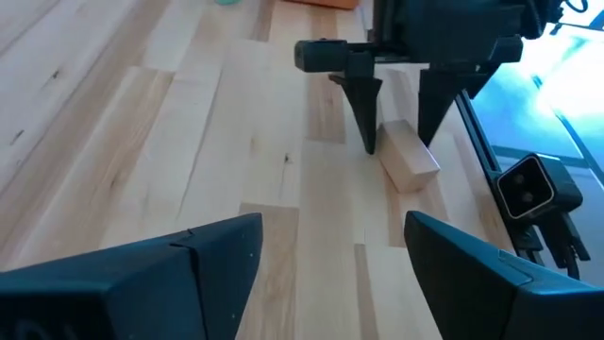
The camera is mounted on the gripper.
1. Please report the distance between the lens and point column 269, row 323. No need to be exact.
0.19 m
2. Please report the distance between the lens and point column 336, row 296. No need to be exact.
0.21 m
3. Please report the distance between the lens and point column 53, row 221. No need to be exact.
0.21 m
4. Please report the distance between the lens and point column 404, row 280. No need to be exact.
0.23 m
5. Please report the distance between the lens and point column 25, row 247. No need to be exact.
0.20 m
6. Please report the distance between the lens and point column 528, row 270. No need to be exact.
0.06 m
